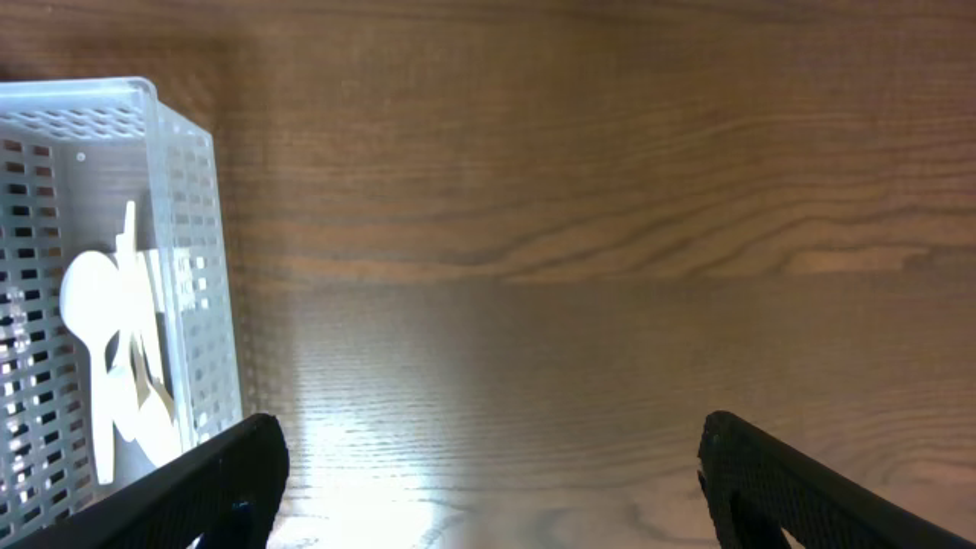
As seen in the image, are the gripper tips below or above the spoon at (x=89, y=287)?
Below.
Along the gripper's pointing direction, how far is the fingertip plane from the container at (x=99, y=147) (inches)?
Roughly 10.8 in.
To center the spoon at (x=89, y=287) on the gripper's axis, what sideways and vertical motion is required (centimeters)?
27.5 cm to the left; 8.0 cm down.
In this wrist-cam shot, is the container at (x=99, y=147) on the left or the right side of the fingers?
Left.
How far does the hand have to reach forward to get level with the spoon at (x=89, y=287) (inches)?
Roughly 9.1 in.
